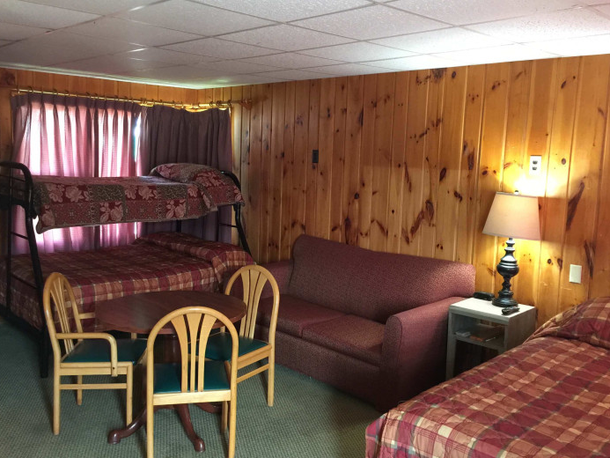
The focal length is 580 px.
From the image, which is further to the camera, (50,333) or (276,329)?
(276,329)

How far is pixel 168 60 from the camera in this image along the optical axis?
156 inches

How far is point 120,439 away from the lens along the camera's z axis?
2994 mm

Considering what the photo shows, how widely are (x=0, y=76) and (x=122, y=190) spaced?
4.96 ft

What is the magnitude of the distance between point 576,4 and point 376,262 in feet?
7.62

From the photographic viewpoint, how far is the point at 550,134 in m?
3.47

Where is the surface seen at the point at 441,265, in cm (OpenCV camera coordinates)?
(91, 24, 389)

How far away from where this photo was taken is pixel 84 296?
13.2 feet

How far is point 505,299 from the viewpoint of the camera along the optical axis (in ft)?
11.4

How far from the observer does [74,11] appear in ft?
8.69

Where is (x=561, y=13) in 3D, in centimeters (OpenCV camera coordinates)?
(105, -88, 238)

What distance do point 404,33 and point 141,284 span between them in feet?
8.65

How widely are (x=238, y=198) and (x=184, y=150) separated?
1.06 meters

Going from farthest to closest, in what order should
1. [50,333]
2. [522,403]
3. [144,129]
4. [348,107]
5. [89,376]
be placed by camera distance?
[144,129]
[348,107]
[89,376]
[50,333]
[522,403]

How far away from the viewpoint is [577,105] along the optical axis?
336cm

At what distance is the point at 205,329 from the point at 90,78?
11.7 feet

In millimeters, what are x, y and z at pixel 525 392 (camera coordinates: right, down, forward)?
(888, 656, 2338)

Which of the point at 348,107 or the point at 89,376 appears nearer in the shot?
the point at 89,376

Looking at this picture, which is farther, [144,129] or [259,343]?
[144,129]

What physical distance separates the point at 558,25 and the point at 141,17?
1885mm

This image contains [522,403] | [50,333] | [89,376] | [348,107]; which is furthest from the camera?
[348,107]

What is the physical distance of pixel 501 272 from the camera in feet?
11.5

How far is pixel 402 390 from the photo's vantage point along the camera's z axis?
335 cm
